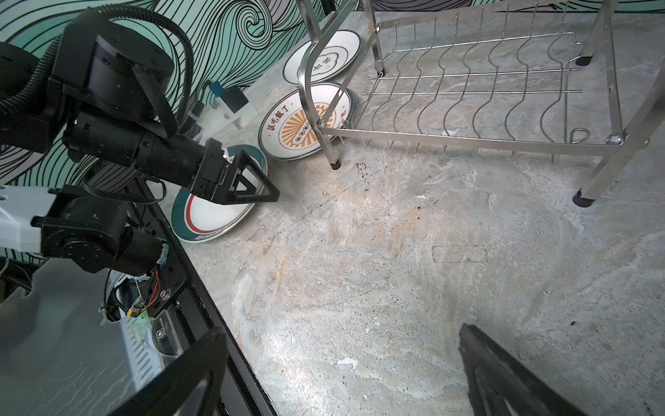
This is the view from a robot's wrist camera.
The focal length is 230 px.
How far are the tips of the gripper jaws from the plate at <202, 220>? Tell me briefly.

I'd put it at 16.5 inches.

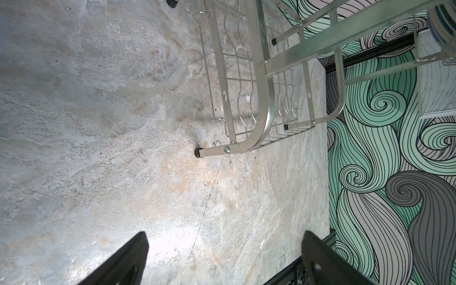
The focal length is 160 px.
How far are the tips of the gripper jaws from the dish rack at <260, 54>? Tell me briefly.

I'd put it at 5.6 inches.

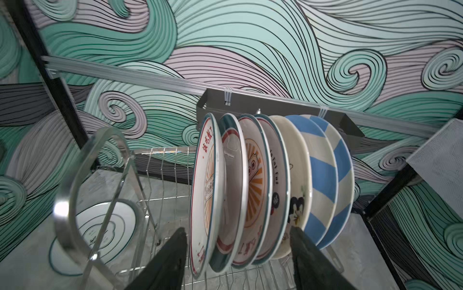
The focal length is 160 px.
How far are the tips of the gripper jaws from the plate at <296, 147>? Tell me briefly.

I'd put it at 5.1 inches.

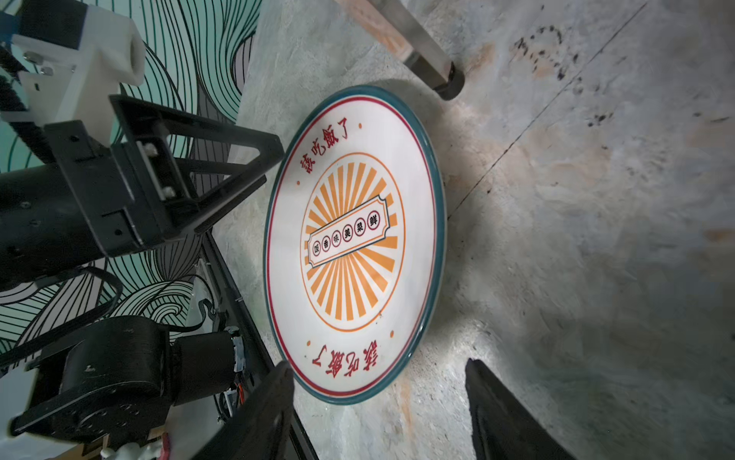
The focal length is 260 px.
How far are the tips of the gripper jaws from the plate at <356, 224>? Tell me briefly.

I'd put it at 4.2 inches.

